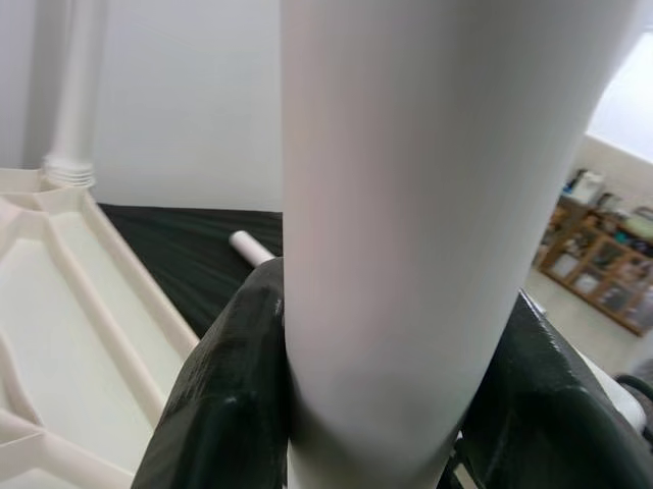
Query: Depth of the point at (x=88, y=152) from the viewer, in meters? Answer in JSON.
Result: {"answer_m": 0.558}
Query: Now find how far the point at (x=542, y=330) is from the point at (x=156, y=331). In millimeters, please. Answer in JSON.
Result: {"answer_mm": 385}
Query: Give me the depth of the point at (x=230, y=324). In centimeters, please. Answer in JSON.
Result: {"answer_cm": 6.3}
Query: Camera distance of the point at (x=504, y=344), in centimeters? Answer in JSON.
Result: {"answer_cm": 6.1}
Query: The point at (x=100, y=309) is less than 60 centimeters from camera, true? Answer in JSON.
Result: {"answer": true}
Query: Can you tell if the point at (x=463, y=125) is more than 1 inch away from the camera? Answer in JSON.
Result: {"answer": true}
